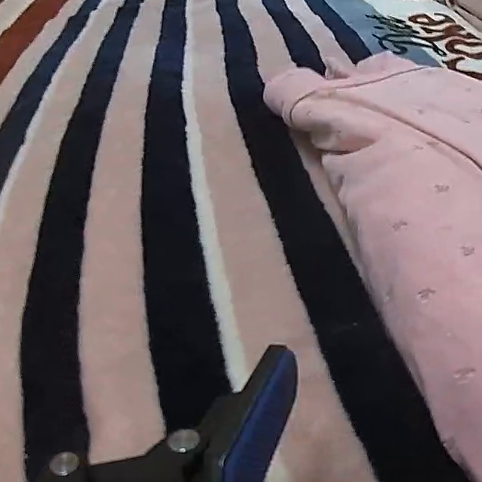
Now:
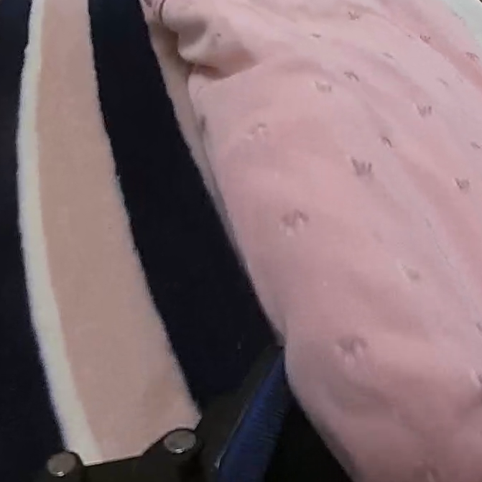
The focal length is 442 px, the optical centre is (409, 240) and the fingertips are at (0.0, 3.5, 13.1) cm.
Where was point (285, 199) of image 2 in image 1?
[400, 246]
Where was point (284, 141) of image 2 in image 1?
[392, 203]
